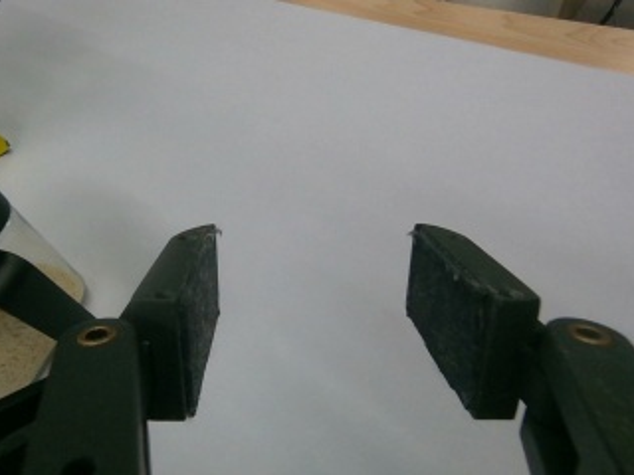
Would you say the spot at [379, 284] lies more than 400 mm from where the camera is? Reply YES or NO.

NO

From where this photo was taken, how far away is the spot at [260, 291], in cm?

20.8 cm

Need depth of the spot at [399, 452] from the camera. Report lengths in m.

0.160 m

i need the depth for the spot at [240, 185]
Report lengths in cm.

25.3 cm

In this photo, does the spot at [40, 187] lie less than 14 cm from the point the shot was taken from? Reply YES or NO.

NO

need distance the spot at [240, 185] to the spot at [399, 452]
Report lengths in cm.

16.3 cm

